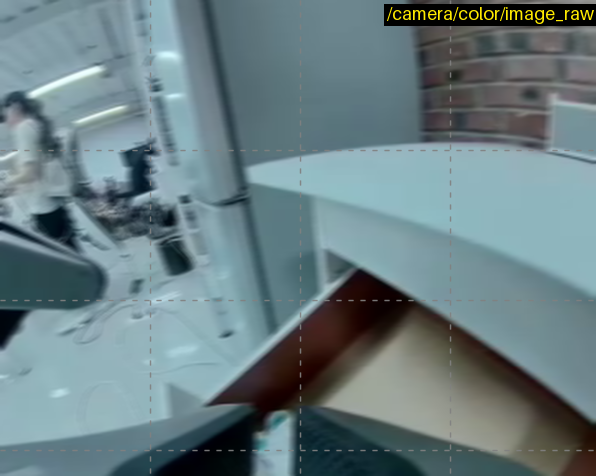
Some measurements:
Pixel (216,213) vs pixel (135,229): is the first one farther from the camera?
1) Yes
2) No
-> 2)
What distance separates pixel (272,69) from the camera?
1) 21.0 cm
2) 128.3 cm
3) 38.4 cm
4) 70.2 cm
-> 3)
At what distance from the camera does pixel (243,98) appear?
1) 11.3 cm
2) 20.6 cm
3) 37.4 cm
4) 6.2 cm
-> 3)
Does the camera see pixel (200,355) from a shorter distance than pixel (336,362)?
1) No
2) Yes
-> 1)
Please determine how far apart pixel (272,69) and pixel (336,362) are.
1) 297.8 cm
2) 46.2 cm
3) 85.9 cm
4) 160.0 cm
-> 2)
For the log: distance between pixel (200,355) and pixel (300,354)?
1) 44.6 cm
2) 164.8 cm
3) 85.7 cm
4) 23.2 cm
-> 3)
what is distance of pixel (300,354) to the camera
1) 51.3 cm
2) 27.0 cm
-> 2)
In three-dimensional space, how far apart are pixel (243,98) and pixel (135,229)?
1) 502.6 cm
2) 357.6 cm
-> 2)
